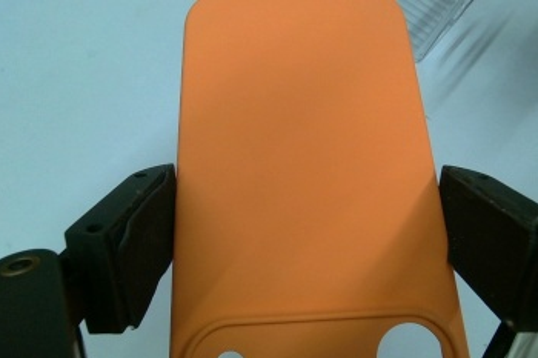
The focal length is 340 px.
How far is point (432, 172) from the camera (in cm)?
9.3
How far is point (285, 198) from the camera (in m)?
0.091
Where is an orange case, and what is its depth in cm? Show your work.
Position in the image: (311, 266)
Edge pixels: (180, 184), (435, 184)
Size in the image = 435 - 180 = 255 px
True size ≈ 7.1 cm
Distance from the camera = focal length * true size / size in the image = 340 * 7.1 / 255 = 9.5 cm
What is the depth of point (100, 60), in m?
0.263
